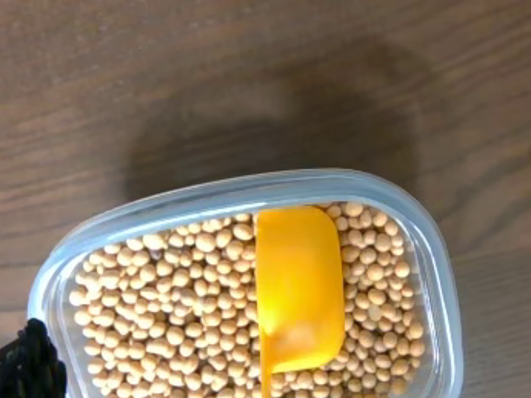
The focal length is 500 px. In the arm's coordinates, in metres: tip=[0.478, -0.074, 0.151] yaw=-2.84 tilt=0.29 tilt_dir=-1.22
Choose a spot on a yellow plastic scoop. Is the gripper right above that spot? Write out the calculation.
Yellow plastic scoop: pixel (297, 248)
Where the gripper would land: (296, 235)
Gap right in the image ≈ 0.001 m
Gap up in the image ≈ -0.004 m
Image right, in the arm's axes = (cos(yaw), sin(yaw)) = (cos(-2.84), sin(-2.84)) = (-0.955, -0.297)
Image up, in the arm's axes = (-sin(yaw), cos(yaw)) = (0.297, -0.955)
Move = gap right × image right + gap up × image up = 0.001 × (-0.955, -0.297) + (-0.004) × (0.297, -0.955) = (-0.002, 0.004) m
Target = tip + move = (0.478, -0.074) + (-0.002, 0.004) = (0.476, -0.070) m
Distance to move = √((-0.002)² + 0.004²) = 0.004 m
Lined up (within 0.02 m)? 0.004 < 0.02, so yes
